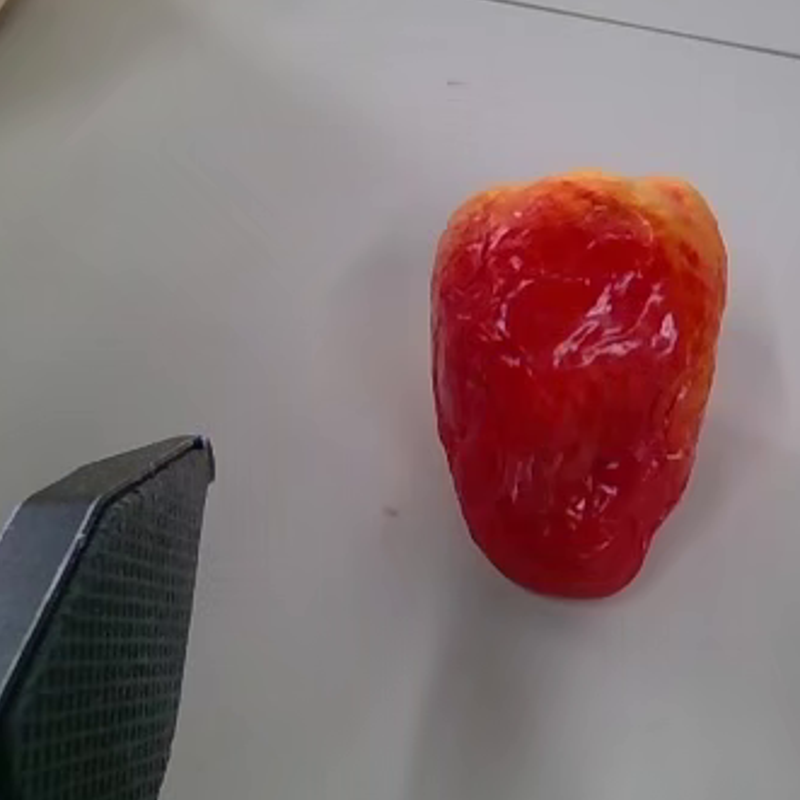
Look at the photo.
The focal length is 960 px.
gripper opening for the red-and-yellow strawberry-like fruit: 5.0 cm
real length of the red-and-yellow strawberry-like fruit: 7.2 cm
